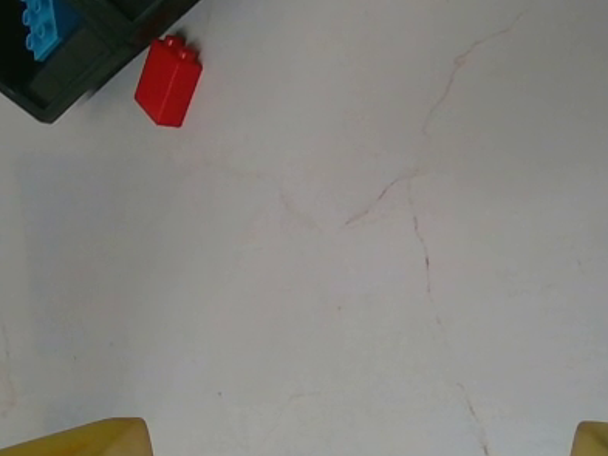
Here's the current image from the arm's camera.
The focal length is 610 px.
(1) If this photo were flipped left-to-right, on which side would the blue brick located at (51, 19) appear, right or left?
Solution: right
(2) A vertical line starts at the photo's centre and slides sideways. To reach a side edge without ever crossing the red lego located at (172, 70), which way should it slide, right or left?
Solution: right
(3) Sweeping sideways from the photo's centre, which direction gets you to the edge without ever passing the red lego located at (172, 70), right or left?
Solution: right
